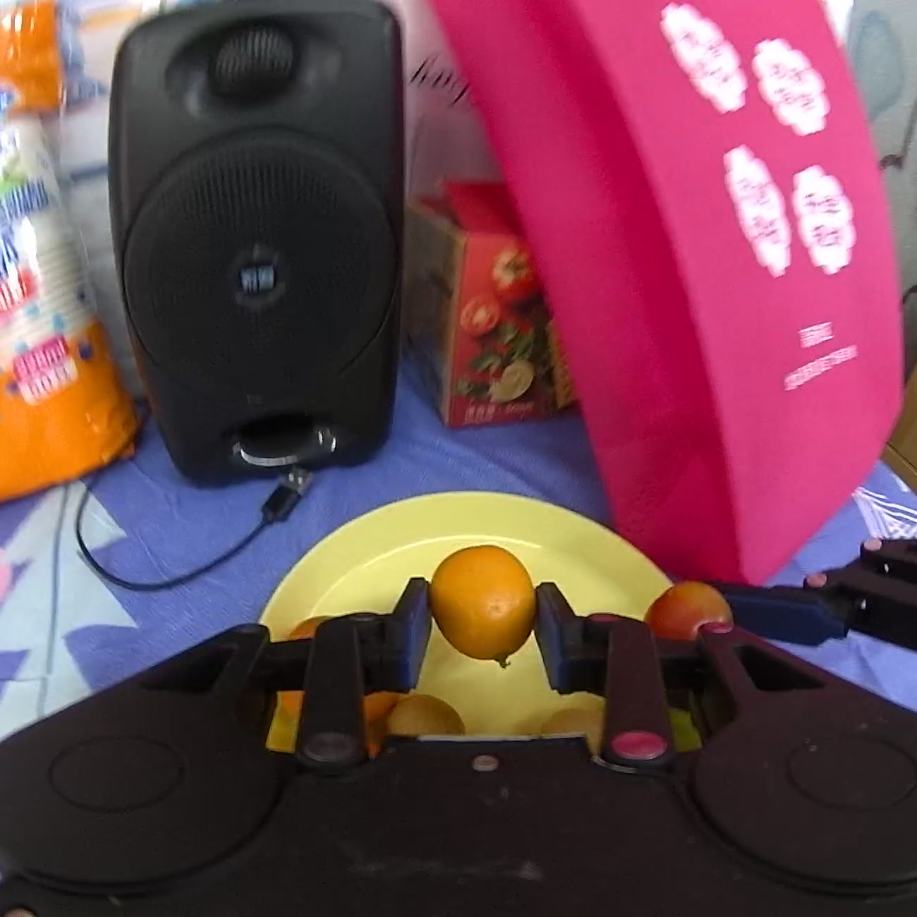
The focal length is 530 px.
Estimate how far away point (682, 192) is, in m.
0.173
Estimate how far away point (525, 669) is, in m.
0.206
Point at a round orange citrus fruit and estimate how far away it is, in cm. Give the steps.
Position in the image: (482, 602)
Edges: (482, 545), (482, 660)
Size in the image = 660 - 545 = 115 px
Physical size ≈ 3.1 cm
Depth = focal length · physical size / size in the image = 530 · 3.1 / 115 = 14.3 cm
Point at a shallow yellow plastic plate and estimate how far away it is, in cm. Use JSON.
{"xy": [393, 544], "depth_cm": 23.9}
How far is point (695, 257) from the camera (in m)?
0.181
